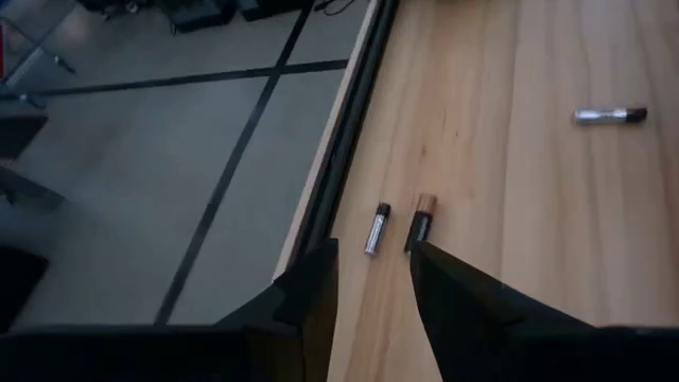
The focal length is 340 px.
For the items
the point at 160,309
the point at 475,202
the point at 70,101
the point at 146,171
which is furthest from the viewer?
the point at 70,101

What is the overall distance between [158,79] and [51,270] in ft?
4.41

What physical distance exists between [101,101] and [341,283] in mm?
2923

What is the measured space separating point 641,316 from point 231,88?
6.765 feet

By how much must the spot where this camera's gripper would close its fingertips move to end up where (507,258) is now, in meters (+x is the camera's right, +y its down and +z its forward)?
(0.103, 0.025, 0.123)

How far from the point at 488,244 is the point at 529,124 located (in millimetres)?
109

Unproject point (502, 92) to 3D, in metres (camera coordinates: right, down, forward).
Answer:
(0.141, -0.089, 0.299)

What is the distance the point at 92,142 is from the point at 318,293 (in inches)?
107.58

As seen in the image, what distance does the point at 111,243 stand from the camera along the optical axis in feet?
5.52

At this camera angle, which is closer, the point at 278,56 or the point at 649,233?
the point at 649,233

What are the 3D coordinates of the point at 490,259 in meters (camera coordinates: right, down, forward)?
(0.103, 0.045, 0.236)

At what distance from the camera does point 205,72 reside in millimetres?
2165

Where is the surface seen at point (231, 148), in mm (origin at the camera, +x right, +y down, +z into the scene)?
(-548, -230, 1709)

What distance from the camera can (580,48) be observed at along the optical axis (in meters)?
0.29

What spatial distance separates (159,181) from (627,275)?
1.94 metres

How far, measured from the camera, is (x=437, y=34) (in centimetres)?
36.5

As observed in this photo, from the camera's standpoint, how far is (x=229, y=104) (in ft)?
6.23

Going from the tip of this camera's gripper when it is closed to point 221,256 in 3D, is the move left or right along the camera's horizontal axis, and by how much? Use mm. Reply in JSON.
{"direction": "left", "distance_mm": 502}

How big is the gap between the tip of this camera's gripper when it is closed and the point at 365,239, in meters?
0.17

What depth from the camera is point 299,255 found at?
27.2 centimetres

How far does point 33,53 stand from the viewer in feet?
9.60

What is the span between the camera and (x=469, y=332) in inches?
2.70

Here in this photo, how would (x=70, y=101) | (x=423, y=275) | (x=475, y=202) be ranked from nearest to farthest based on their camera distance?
(x=423, y=275), (x=475, y=202), (x=70, y=101)

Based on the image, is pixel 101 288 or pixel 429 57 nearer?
pixel 429 57

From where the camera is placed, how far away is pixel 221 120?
1.85 m

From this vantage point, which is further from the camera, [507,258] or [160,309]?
[160,309]

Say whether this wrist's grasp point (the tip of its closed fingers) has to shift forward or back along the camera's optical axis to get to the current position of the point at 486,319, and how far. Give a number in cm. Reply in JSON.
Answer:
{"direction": "back", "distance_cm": 4.8}
